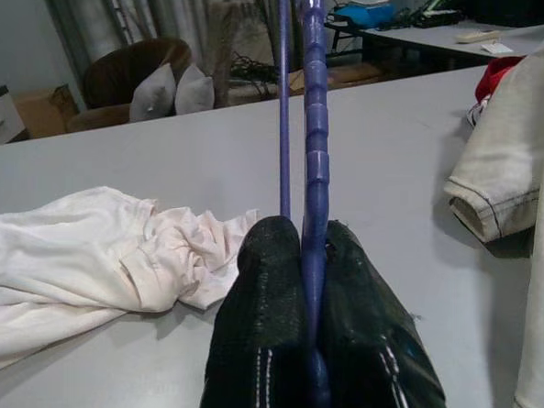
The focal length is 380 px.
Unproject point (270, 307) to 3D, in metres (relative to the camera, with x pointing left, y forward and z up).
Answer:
(0.000, 0.062, -0.017)

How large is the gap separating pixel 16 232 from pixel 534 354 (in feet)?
1.436

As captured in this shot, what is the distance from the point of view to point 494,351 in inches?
8.78

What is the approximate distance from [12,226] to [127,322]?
0.674ft

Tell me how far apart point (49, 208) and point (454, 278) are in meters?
0.430

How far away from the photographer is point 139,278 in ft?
0.930

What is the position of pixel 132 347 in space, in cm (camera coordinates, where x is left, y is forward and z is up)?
(9.7, 26.0, -10.0)

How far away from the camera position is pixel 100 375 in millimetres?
244

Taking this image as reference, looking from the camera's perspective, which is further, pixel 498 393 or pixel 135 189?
pixel 135 189

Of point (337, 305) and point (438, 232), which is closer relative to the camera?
point (337, 305)

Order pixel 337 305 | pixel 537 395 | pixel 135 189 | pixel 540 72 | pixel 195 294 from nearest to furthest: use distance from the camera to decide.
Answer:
pixel 337 305 → pixel 537 395 → pixel 195 294 → pixel 540 72 → pixel 135 189

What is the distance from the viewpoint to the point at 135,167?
1.787ft

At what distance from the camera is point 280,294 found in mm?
64

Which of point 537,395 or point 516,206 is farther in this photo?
point 516,206

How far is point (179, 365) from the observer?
24.4 cm

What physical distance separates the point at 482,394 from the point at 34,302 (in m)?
0.312

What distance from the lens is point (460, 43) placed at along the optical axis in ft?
3.504

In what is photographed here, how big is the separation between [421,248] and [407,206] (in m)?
0.065

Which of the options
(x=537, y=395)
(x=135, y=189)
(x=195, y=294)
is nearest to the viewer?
(x=537, y=395)

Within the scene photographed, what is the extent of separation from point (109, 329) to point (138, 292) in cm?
3.3

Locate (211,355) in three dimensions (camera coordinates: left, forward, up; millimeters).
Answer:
(10, 61, -25)

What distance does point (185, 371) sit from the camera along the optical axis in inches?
9.43

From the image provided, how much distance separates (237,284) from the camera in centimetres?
7.0
